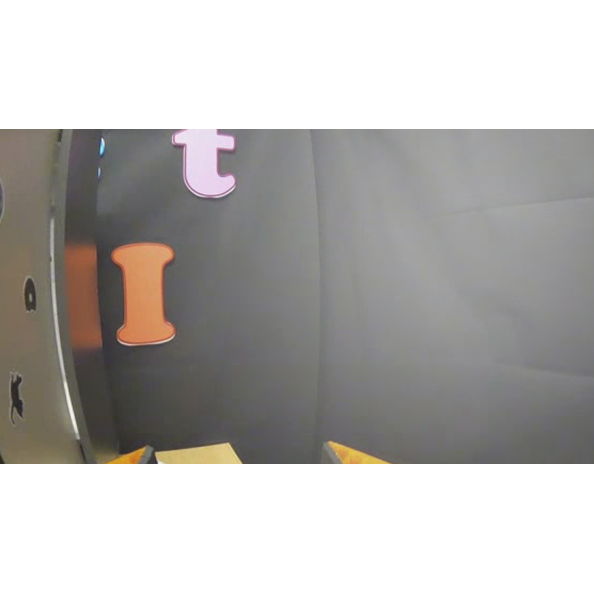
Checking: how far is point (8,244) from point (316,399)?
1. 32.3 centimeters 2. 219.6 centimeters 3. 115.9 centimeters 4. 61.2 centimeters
3

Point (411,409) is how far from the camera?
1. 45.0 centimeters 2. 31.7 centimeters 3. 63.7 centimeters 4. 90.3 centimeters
4

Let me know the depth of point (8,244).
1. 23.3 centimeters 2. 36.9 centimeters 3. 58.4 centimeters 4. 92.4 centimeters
1

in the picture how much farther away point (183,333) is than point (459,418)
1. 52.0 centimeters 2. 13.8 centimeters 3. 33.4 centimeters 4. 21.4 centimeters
4

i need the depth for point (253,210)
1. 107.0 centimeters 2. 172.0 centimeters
1

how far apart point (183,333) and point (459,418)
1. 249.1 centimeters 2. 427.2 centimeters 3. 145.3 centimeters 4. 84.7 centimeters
4

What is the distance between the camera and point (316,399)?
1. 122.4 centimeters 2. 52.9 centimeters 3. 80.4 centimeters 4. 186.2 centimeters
1

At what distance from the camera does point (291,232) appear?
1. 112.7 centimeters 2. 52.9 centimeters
1

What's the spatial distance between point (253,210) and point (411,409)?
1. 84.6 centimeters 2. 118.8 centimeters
1

